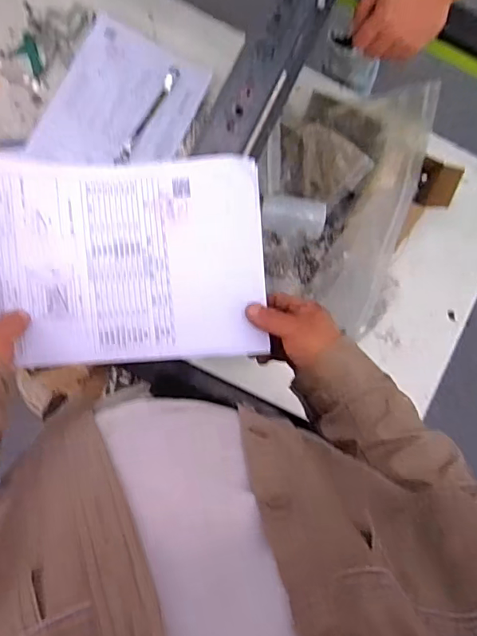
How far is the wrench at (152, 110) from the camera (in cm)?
83.1
